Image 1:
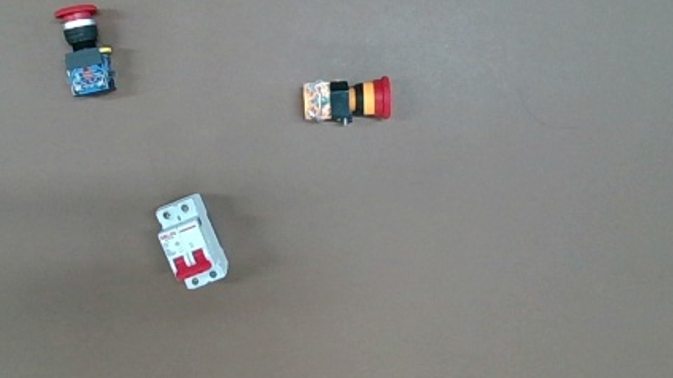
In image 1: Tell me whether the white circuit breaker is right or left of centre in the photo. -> left
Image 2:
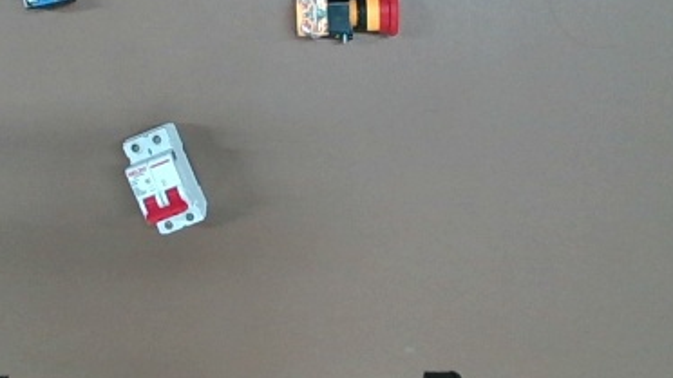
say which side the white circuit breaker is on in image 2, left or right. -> left
